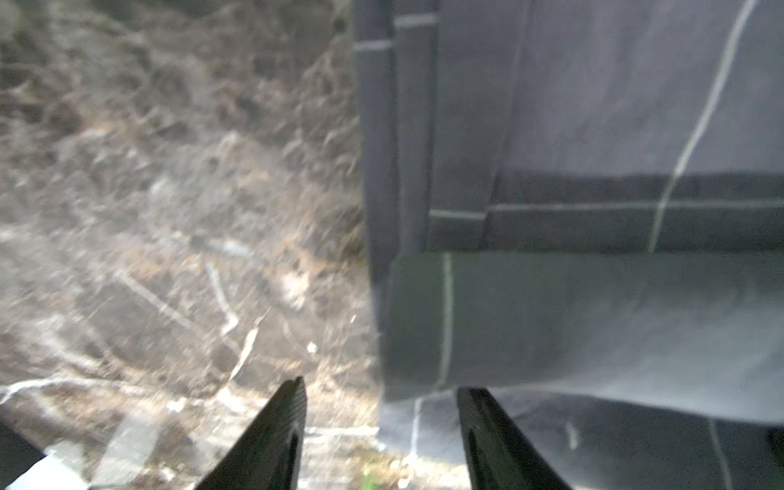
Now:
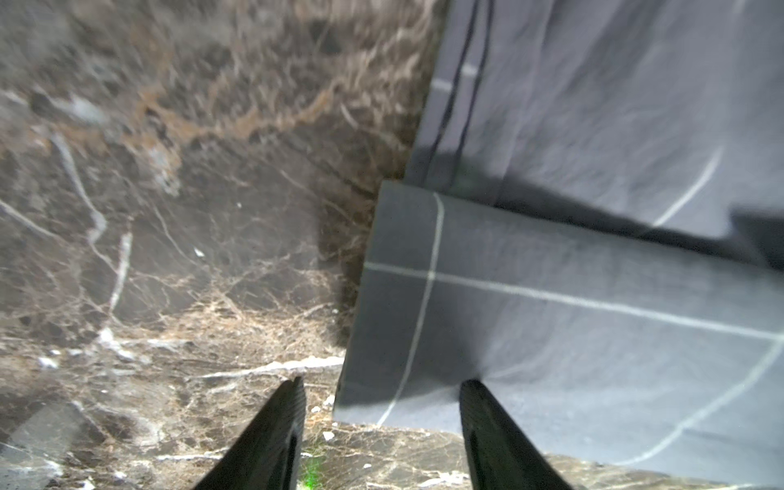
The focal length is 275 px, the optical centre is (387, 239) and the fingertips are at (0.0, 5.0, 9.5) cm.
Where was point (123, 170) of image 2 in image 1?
[259, 288]
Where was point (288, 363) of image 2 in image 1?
[375, 428]
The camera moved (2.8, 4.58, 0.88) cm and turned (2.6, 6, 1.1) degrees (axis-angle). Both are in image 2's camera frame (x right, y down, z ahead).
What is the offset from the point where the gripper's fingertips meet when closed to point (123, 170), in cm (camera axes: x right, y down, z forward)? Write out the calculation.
Same point in image 1: (259, 288)
Lens distortion: small
Without the rotation = (259, 288) rotated by (-2.6, -6, -1.1) degrees = (222, 307)
Disparity in y = 307 - 170 = 137 px
Pixels from centre = 307 - 239 = 68 px
Depth = (focal length · move down - pixels from centre · move ahead) / disparity = (275 · 4.58 - 68 · 0.88) / 137 = (1259.5 - 59.84) / 137 = 1199.66 / 137 = 8.8 cm
Right of the camera = (x - centre x) · depth / focal length = (123 - 387) · 8.8 / 275 = -8.4 cm
Down from the camera = (y - centre y) · depth / focal length = (170 - 239) · 8.8 / 275 = -2.2 cm
From the fingertips = (right, down, depth) - fingertips = (-8.4, -2.2, 8.8) - (0.0, 5.0, 9.5) = (-8.4, -7.2, -0.7) cm
Between the fingers? no
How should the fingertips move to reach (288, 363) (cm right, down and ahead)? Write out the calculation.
Same point in image 1: (375, 428)
Lens distortion: small
Without the rotation = (375, 428) rotated by (-2.6, -6, -1.1) degrees = (349, 449)
Disparity in y = 449 - 363 = 86 px
Pixels from centre = 449 - 239 = 210 px
Depth = (focal length · move down - pixels from centre · move ahead) / disparity = (275 · 4.58 - 210 · 0.88) / 86 = (1259.5 - 184.8) / 86 = 1074.7 / 86 = 12.5 cm
Right of the camera ≈ -4.5 cm
Down from the camera ≈ 5.3 cm
From the fingertips = (right, down, depth) - fingertips = (-4.5, 5.3, 12.5) - (0.0, 5.0, 9.5) = (-4.5, 0.3, 3.0) cm
Between the fingers? no
